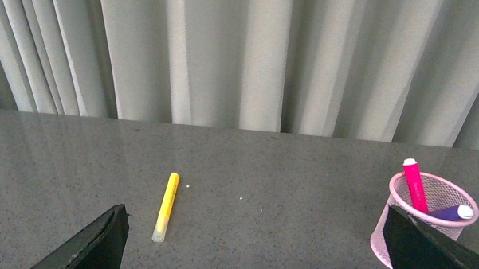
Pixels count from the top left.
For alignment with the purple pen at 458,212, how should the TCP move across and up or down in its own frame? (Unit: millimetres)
239 mm to the right, then 153 mm down
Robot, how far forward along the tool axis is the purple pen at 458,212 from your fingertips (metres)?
Around 0.18 m
